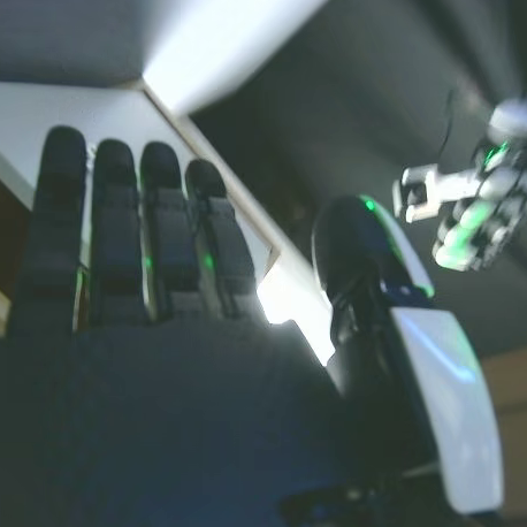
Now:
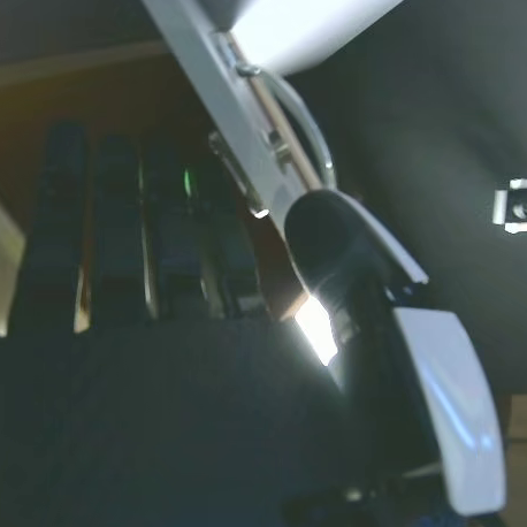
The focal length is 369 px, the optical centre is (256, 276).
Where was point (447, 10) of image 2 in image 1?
[339, 33]
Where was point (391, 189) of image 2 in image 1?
[321, 194]
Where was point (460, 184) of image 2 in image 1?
[380, 181]
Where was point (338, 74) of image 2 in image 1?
[256, 98]
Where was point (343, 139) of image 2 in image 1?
[270, 156]
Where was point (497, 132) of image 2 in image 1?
[402, 131]
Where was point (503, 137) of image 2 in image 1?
[408, 135]
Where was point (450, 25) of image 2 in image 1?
[344, 45]
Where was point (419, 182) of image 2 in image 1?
[344, 185]
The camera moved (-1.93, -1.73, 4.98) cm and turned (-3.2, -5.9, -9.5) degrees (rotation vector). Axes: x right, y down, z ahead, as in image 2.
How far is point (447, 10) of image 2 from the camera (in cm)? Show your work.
Same point in image 1: (339, 33)
Lens distortion: too large to triangulate
Depth by eye: about 67.3 cm
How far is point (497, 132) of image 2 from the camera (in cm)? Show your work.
Same point in image 1: (402, 131)
Lens distortion: too large to triangulate
Depth by eye: about 73.8 cm
